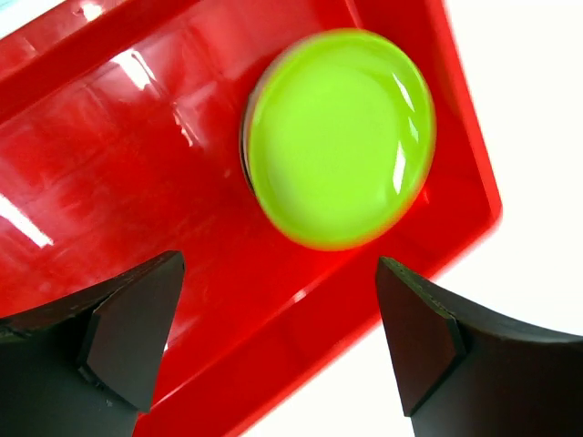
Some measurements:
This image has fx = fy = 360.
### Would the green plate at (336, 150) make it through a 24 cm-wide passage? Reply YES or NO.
YES

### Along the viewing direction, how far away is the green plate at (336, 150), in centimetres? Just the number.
25.5

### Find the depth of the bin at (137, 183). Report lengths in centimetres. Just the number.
26.5

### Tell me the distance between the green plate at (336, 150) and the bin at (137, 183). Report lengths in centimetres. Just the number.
14.9

